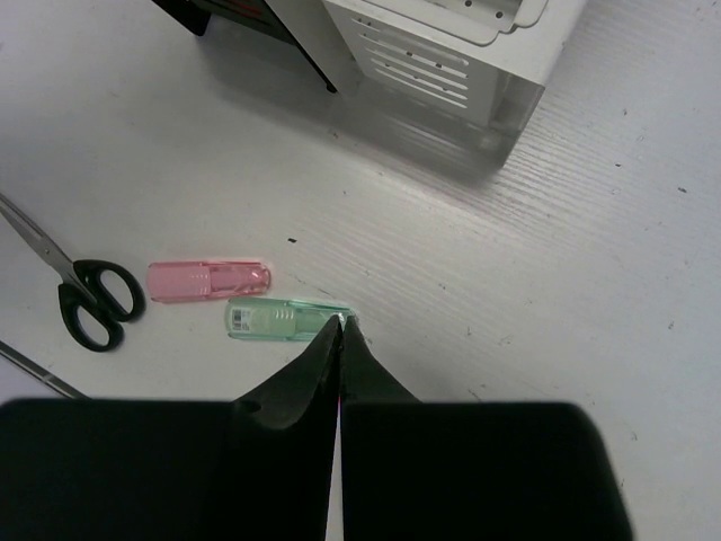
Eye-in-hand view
[INFO] fingertip plane to the black-handled scissors at [81, 290]: 108 mm.
[INFO] fingertip plane to the green marker at [254, 318]: 73 mm.
[INFO] fingertip plane to the translucent pink marker at [178, 281]: 103 mm.
[INFO] the green marker at [254, 318] left/right of gripper: Left.
[INFO] the translucent pink marker at [178, 281] side relative to gripper (left/right): Left.
